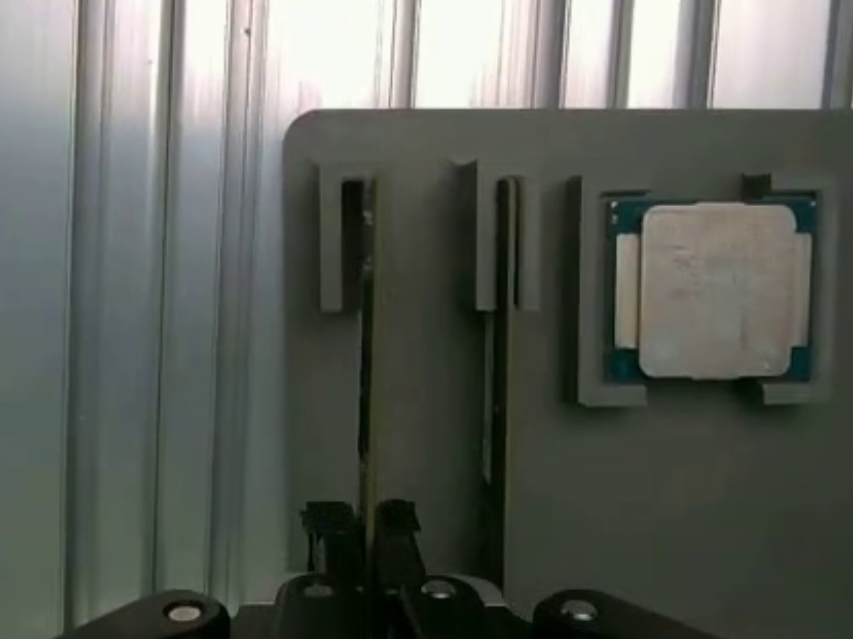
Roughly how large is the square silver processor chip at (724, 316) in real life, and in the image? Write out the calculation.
Physical size ≈ 4.3 cm
Edge pixels: (724, 204), (724, 379)
Size in pixels = 379 - 204 = 175 px
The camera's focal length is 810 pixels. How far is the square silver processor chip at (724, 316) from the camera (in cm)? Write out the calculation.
Depth = focal length · physical size / size in pixels = 810 · 4.3 / 175 = 19.9 cm
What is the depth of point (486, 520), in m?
0.209
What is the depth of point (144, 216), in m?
0.215
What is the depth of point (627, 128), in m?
0.208
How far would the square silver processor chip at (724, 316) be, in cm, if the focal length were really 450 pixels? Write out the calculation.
Depth = focal length · physical size / size in pixels = 450 · 4.3 / 175 = 11.1 cm
